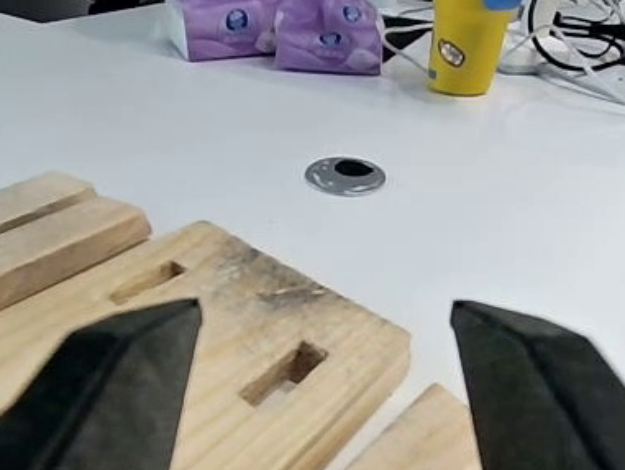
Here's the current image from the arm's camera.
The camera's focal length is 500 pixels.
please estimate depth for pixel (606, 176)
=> 15.2 inches
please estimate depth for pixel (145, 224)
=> 10.9 inches
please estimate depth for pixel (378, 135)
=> 17.4 inches
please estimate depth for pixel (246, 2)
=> 24.0 inches
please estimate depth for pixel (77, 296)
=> 8.4 inches
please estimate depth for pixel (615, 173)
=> 15.3 inches
